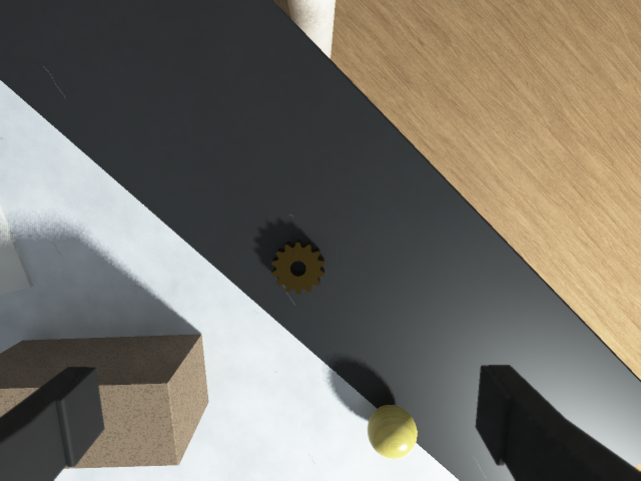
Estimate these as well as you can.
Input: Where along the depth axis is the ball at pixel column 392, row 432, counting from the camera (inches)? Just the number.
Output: 12.8
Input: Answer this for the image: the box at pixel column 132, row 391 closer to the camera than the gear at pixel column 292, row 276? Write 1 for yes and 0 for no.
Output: 1
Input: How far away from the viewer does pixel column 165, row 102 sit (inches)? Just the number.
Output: 12.4
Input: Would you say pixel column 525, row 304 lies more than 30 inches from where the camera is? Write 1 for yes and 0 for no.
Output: 0
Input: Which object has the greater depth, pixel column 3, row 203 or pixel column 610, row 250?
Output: pixel column 610, row 250
